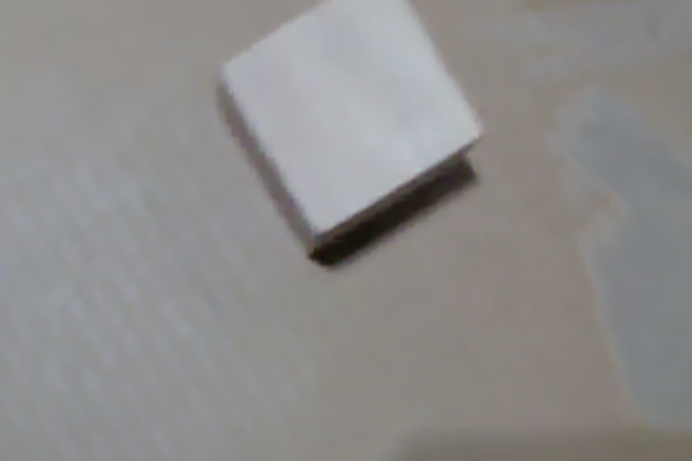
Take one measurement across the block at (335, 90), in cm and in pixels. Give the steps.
Actual span ≈ 5.2 cm
Edge pixels: (291, 22), (404, 197)
Span in the image = √((404 − 291)² + (197 − 22)²) = 208 px
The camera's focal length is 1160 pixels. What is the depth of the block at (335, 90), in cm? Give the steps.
Depth = focal length × actual span ÷ span in the image = 1160 × 5.2 ÷ 208 = 29.0 cm
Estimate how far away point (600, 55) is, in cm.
33.9
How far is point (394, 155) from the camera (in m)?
0.29
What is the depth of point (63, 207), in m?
0.34
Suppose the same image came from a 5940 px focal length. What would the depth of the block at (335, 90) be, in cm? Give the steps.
Depth = focal length × actual span ÷ span in the image = 5940 × 5.2 ÷ 208 = 148.5 cm
